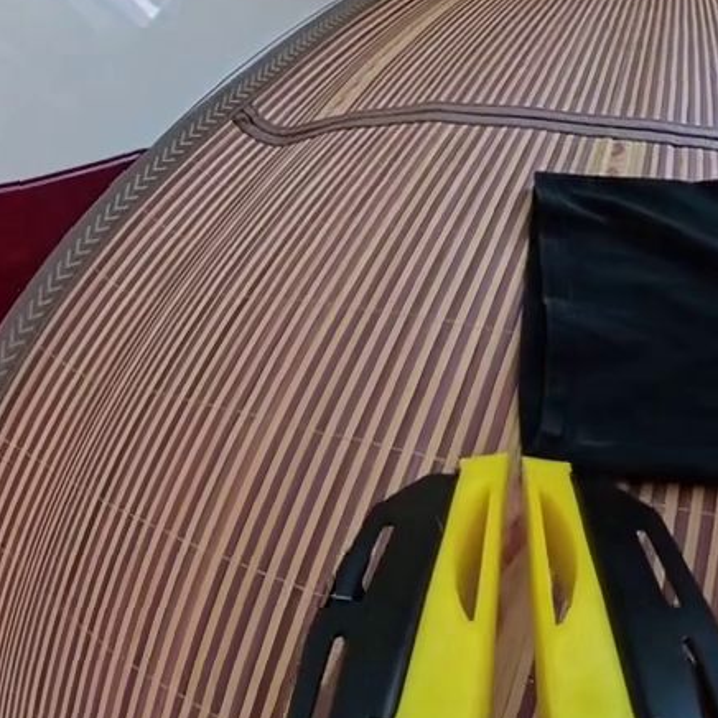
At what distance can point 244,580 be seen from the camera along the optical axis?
25.8cm

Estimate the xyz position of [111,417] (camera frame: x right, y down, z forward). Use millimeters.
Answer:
(-218, 39, 387)

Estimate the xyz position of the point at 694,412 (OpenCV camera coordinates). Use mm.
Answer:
(179, 22, 206)

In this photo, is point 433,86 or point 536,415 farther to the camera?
point 433,86

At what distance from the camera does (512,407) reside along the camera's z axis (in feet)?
0.85

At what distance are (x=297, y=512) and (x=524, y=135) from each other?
396mm

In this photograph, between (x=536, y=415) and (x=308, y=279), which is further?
(x=308, y=279)

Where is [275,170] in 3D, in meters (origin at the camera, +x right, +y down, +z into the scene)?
(-0.104, -0.218, 0.538)

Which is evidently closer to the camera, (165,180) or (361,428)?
(361,428)

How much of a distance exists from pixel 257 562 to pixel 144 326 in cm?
27.4

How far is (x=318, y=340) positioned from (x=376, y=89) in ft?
1.35

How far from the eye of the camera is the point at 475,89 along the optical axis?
0.50 m

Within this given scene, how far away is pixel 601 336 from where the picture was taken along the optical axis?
0.26 meters

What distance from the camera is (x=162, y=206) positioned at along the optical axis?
0.53 meters

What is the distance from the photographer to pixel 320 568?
9.61 inches

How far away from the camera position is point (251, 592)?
9.93 inches

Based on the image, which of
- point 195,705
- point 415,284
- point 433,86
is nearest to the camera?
point 195,705

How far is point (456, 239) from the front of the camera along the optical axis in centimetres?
35.8

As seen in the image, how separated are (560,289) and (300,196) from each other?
0.933 feet

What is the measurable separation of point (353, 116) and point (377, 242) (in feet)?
0.86

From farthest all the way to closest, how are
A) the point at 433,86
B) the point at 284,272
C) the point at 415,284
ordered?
the point at 433,86, the point at 284,272, the point at 415,284

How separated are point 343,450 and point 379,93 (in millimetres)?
487

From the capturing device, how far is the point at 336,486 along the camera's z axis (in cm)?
27.2
